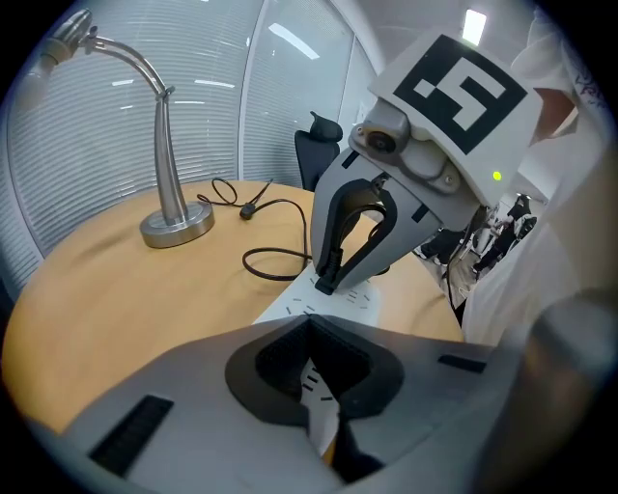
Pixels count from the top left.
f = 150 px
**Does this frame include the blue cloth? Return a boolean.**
false

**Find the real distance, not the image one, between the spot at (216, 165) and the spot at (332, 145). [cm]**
about 85.6 cm

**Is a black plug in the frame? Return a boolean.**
true

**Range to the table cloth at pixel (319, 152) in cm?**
can't see any table cloth

